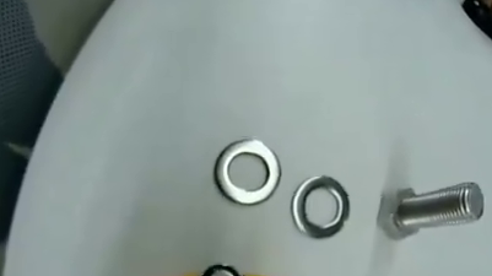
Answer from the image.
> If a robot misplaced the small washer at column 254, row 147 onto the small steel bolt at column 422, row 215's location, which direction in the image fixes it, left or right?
left
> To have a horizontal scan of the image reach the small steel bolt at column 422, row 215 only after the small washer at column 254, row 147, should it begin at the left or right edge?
left
